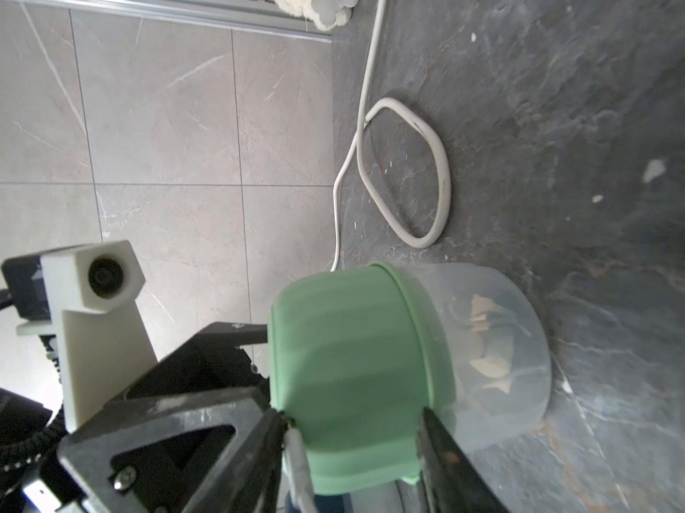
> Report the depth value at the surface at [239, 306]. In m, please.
That's 0.623 metres.
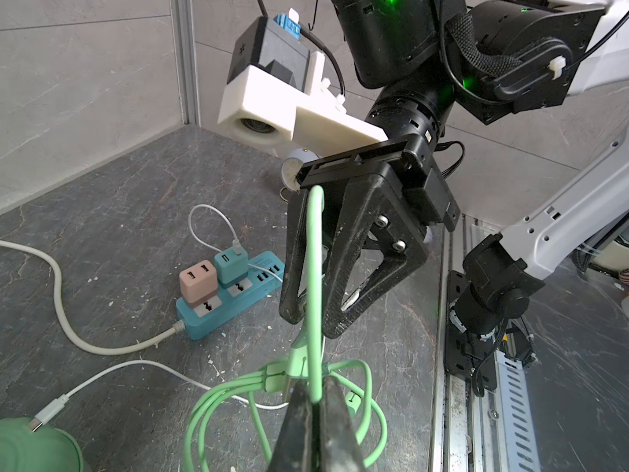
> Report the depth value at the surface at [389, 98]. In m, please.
That's 0.206 metres.
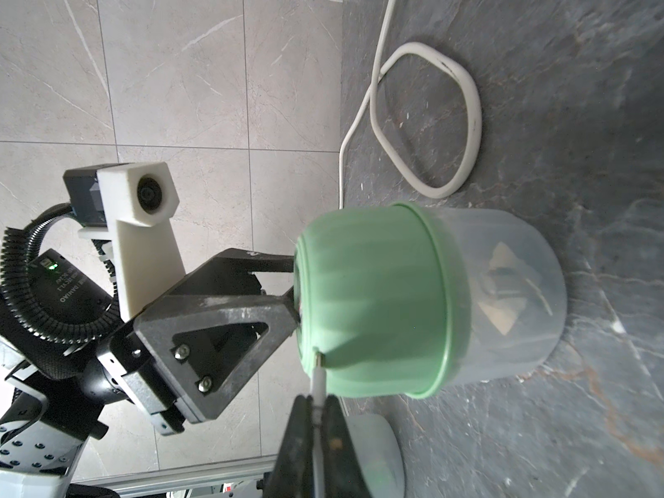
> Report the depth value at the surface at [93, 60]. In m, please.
That's 0.490 metres.
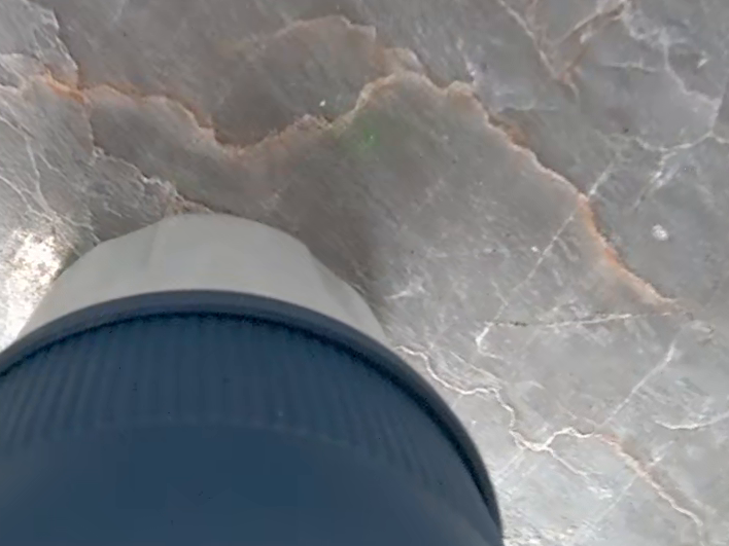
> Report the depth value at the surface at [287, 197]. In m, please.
That's 0.149 metres.
